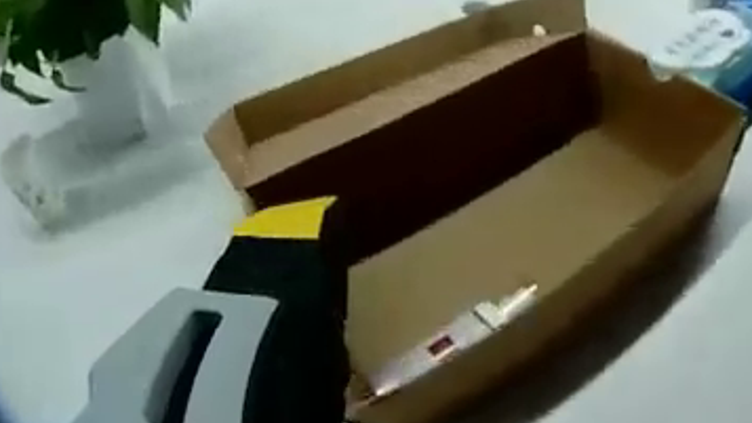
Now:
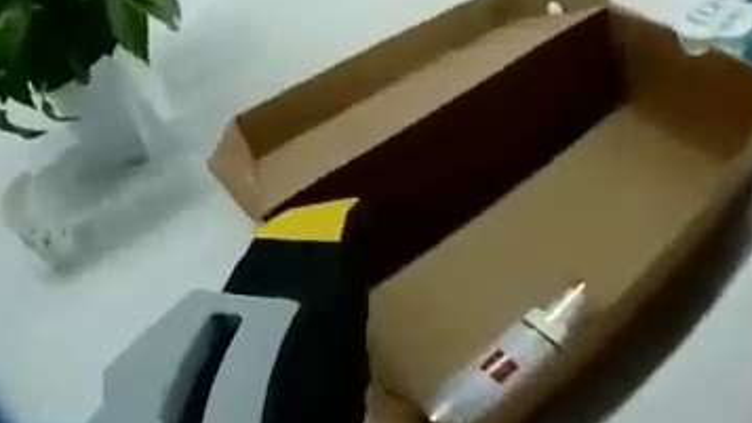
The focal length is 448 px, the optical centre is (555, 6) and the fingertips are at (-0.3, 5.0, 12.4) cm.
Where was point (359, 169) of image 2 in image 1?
[341, 163]
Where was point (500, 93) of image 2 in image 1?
[474, 105]
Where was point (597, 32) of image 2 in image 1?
[575, 55]
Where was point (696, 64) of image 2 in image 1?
[665, 90]
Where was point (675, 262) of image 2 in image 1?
[620, 271]
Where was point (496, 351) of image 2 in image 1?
[445, 336]
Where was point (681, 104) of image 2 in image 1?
[649, 128]
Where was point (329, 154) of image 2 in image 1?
[316, 144]
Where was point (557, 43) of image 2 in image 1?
[531, 61]
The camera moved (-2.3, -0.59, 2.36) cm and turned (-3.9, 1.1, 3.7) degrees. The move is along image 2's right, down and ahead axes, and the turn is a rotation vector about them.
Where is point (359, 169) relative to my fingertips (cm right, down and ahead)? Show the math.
In image 1: (341, 163)
Lens distortion: too large to triangulate
Estimated depth ≈ 22.4 cm
Right of the camera ≈ -11.2 cm
Down from the camera ≈ 9.2 cm
From the fingertips = (right, down, depth) − fingertips = (-11.2, 9.2, 22.4) − (-0.3, 5.0, 12.4) = (-10.9, 4.2, 10.0) cm
Would closing now pinch that exact spot? no
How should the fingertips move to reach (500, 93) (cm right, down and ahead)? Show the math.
In image 1: (474, 105)
Lens distortion: small
Corrected for the turn = (474, 105) rotated by (3.9, -1.1, -3.7) degrees = (472, 79)
Parallax in x = 472 − 500 = -28 px
Pixels from centre = 472 − 555 = -83 px
Depth = (focal length × move right − pixels from centre × move ahead) ÷ parallax = (448 × (-2.3) − (-83) × 2.36) ÷ (-28) = (-1030.4 − (-195.88)) ÷ (-28) = -834.52 ÷ (-28) = 29.8 cm
Right of the camera ≈ -3.8 cm
Down from the camera ≈ 5.9 cm
From the fingertips = (right, down, depth) − fingertips = (-3.8, 5.9, 29.8) − (-0.3, 5.0, 12.4) = (-3.5, 0.9, 17.4) cm
Would closing now pinch that exact spot? no
